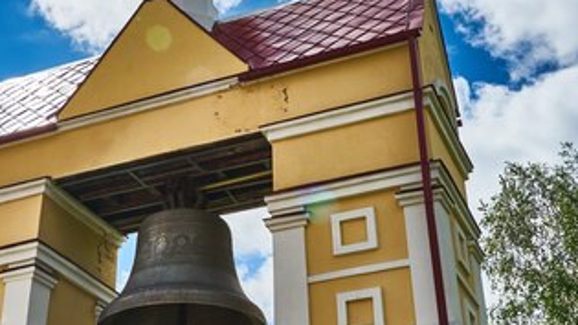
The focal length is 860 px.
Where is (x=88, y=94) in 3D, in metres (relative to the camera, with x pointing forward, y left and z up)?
(9.65, 2.26, 0.77)

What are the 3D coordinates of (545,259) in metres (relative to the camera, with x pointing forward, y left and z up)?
(18.96, -5.50, -2.08)

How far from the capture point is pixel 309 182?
326 inches

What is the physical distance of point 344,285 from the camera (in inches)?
307

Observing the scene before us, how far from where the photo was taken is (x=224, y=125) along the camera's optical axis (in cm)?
884

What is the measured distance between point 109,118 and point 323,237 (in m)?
2.89

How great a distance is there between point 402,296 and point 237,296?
60.8 inches

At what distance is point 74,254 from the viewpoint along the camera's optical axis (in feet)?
32.3

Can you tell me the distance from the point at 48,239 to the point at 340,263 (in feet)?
11.2

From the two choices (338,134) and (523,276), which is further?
(523,276)

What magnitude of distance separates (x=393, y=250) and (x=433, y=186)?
68 centimetres

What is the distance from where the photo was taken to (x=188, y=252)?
8254 millimetres

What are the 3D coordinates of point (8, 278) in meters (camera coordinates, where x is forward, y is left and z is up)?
(9.06, 2.97, -1.23)

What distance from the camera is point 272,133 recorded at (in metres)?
8.61

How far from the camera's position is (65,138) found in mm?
9559

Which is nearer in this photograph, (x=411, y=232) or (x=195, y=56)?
(x=411, y=232)

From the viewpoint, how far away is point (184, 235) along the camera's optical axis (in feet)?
27.5

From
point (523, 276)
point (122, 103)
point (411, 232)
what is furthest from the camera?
point (523, 276)

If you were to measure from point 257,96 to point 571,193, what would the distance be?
12203 mm

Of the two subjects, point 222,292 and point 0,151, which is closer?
point 222,292

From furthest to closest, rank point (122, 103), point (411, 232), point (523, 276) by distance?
point (523, 276) → point (122, 103) → point (411, 232)

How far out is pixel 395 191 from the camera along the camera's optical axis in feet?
26.1

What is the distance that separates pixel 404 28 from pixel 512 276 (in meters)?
11.8
